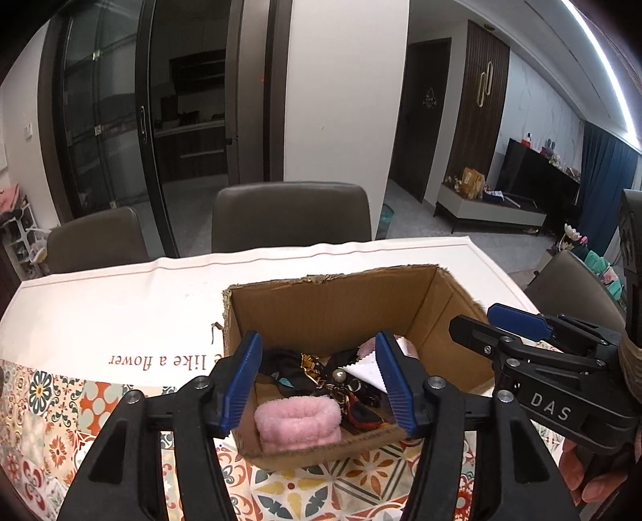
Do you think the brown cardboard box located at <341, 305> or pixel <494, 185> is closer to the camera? The brown cardboard box located at <341, 305>.
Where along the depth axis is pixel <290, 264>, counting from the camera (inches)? 19.2 in.
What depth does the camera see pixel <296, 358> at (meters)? 0.268 m.
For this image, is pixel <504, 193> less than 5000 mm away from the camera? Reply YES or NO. YES.
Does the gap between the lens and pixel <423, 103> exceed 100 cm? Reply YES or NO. YES.
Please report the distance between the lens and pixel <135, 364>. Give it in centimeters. 27.9 cm.
